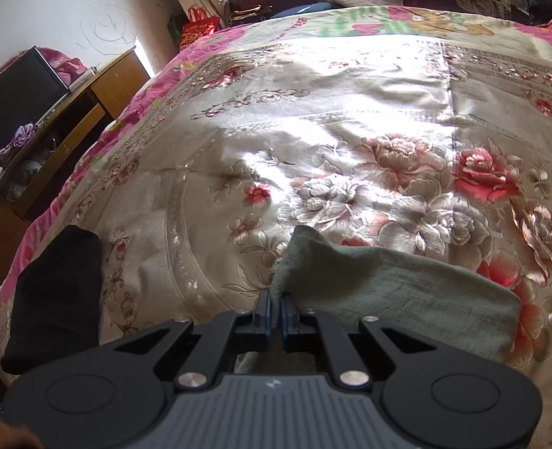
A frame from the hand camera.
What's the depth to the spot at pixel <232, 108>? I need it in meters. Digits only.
0.458

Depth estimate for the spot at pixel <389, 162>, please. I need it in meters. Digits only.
0.301

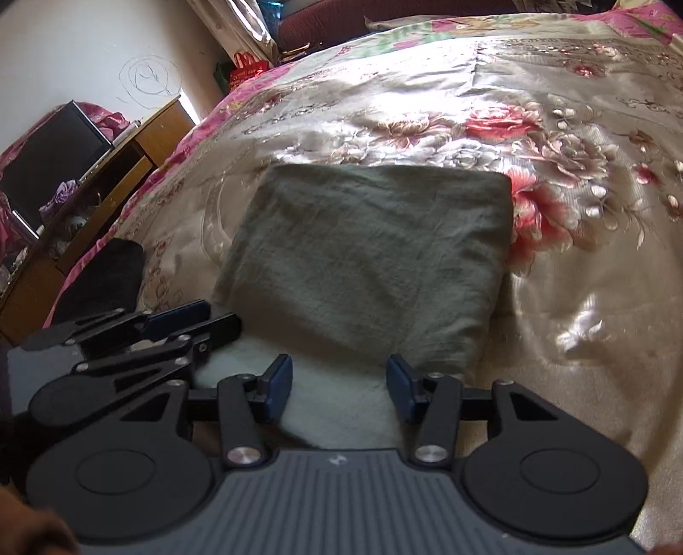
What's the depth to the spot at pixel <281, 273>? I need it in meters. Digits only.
0.212

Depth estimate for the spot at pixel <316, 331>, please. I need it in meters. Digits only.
0.182

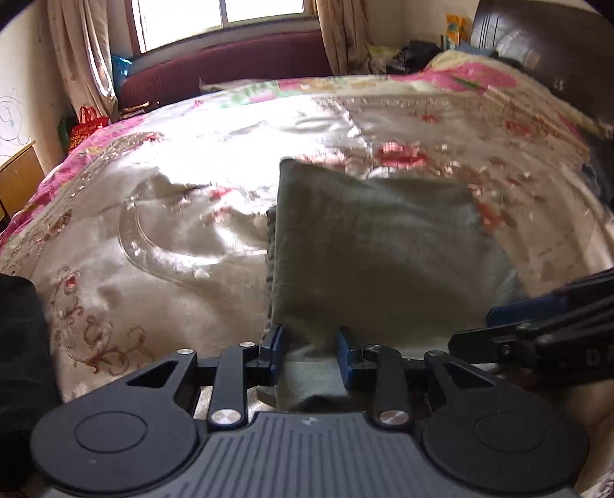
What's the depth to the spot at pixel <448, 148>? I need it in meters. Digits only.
0.432

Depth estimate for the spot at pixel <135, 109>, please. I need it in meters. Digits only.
1.445

